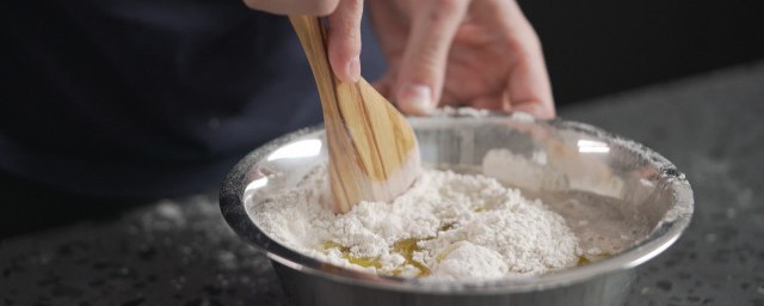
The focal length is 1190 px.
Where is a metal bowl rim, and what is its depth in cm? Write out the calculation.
Pixel: (460, 288)
Edges: (234, 227), (689, 220)
Size in the image = √((689 - 234)² + (227 - 220)²) = 455 px
Physical size ≈ 25.8 cm
Distance from the camera = focal length · physical size / size in the image = 1190 · 25.8 / 455 = 67.5 cm
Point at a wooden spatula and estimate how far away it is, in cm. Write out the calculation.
Pixel: (358, 130)
Edges: (303, 16), (389, 200)
Size in the image = √((389 - 303)² + (200 - 16)²) = 203 px
Physical size ≈ 13.6 cm
Distance from the camera = focal length · physical size / size in the image = 1190 · 13.6 / 203 = 79.7 cm
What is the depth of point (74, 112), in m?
1.019
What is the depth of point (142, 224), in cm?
96.4
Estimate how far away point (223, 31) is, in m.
1.007
